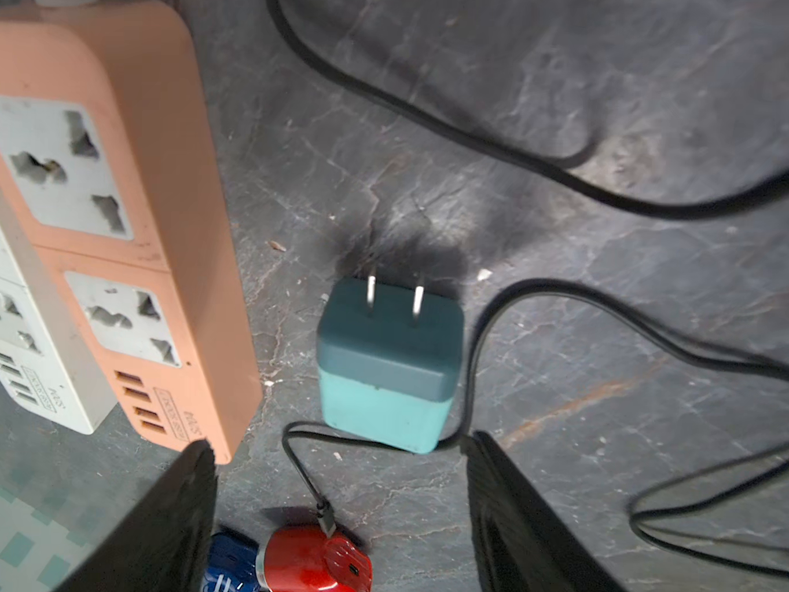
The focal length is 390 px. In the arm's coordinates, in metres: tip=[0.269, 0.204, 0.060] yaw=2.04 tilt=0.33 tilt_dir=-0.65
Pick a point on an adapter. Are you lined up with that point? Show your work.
Adapter: at (390, 360)
Going straight down, the gripper lands at: (364, 388)
Offset right in the image ≈ 0.007 m
Offset up in the image ≈ 0.012 m
Image right, in the arm's axes = (cos(yaw), sin(yaw)) = (cos(2.04), sin(2.04)) = (-0.452, 0.892)
Image up, in the arm's axes = (-sin(yaw), cos(yaw)) = (-0.892, -0.452)
Move = offset right · image right + offset up · image up = 0.007 · (-0.452, 0.892) + 0.012 · (-0.892, -0.452) = (-0.014, 0.001) m
Target = tip + move = (0.269, 0.204) + (-0.014, 0.001) = (0.255, 0.205) m
Length of the move = √((-0.014)² + 0.001²) = 0.014 m
Lined up (within 0.02 m)? 0.014 < 0.02, so yes
